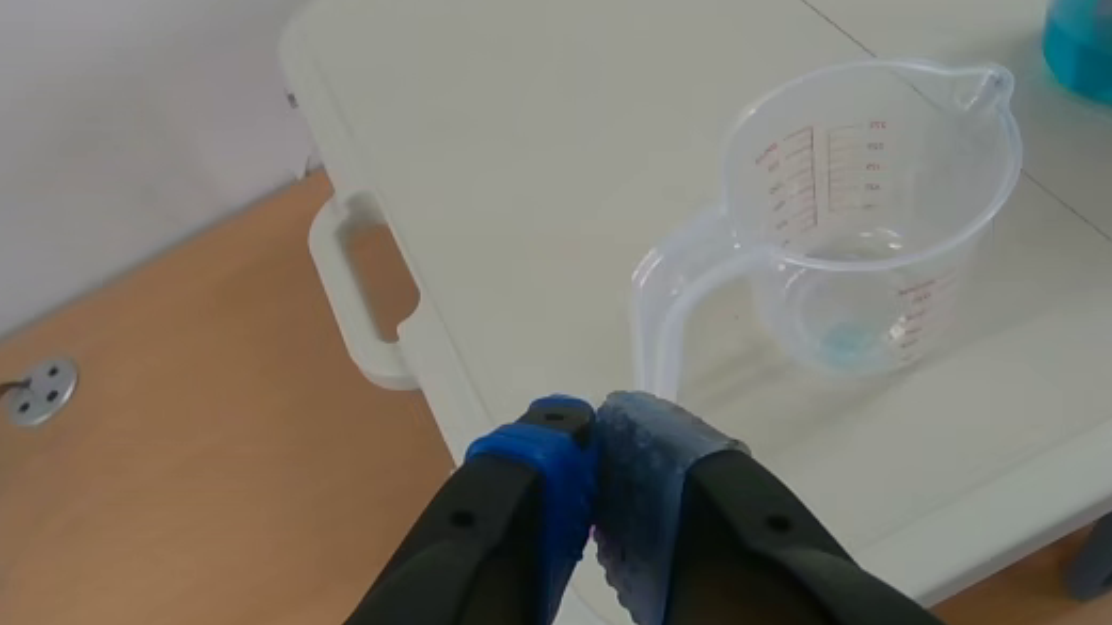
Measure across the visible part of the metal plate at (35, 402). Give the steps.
True span ≈ 7.2 cm
Opposite edges: (13, 421), (71, 363)
Apparent span = √((71 − 13)² + (421 − 363)²) = 82 px
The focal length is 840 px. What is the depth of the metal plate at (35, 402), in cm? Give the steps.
Distance = focal length × true span ÷ apparent span = 840 × 7.2 ÷ 82 = 73.8 cm
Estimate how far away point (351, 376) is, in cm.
68.1
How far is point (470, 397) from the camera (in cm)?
36.9
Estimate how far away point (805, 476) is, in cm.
31.5
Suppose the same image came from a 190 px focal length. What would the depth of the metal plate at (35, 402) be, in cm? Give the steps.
Distance = focal length × true span ÷ apparent span = 190 × 7.2 ÷ 82 = 16.7 cm
